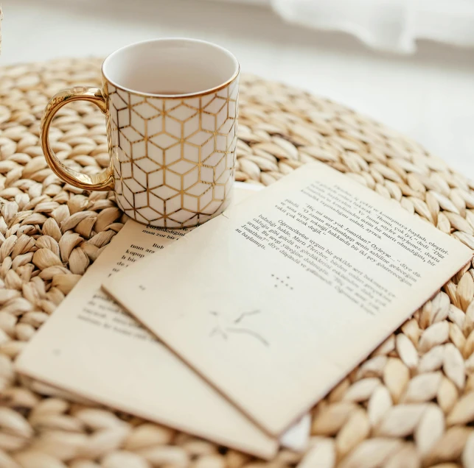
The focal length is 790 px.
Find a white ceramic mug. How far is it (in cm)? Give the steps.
Location: (163, 131)
Edges: (154, 225), (170, 40)
Apparent size = √((170 - 154)² + (225 - 40)²) = 186 px
Physical size ≈ 11.4 cm
Distance from the camera = focal length · physical size / apparent size = 790 · 11.4 / 186 = 48.4 cm
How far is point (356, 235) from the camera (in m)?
0.498
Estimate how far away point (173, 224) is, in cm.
50.3
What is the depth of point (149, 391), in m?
0.411
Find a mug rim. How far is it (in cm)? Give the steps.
Location: (173, 96)
Edges: (102, 71), (239, 70)
Apparent size = √((239 - 102)² + (71 - 70)²) = 137 px
Physical size ≈ 7.9 cm
Distance from the camera = focal length · physical size / apparent size = 790 · 7.9 / 137 = 45.6 cm
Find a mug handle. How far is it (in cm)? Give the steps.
Location: (49, 153)
Edges: (65, 89), (82, 188)
Apparent size = √((82 - 65)² + (188 - 89)²) = 100 px
Physical size ≈ 6.4 cm
Distance from the camera = focal length · physical size / apparent size = 790 · 6.4 / 100 = 50.6 cm
